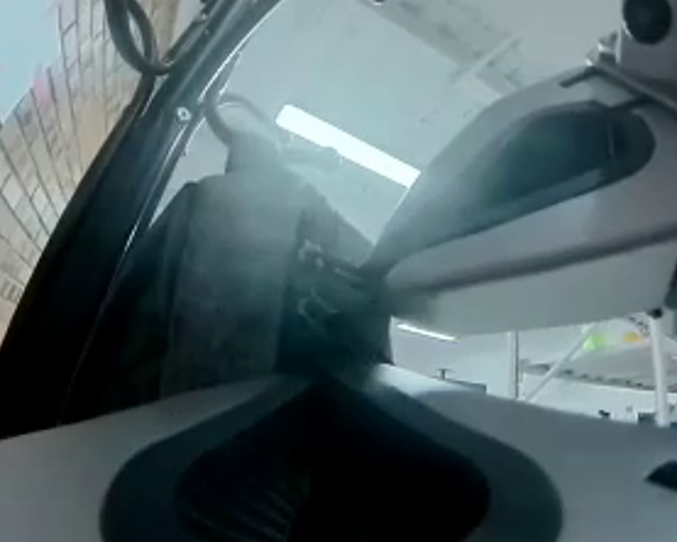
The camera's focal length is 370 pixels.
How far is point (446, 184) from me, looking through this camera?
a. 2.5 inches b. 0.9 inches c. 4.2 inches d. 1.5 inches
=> c.
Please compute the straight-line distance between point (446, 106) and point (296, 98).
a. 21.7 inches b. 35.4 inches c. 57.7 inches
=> b.
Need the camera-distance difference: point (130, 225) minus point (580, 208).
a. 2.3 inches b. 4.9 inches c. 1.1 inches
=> b.
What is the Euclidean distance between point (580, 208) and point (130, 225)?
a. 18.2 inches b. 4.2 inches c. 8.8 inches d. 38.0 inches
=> c.
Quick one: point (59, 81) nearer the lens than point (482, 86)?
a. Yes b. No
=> a.
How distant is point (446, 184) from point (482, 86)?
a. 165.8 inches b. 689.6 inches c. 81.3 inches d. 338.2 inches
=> c.
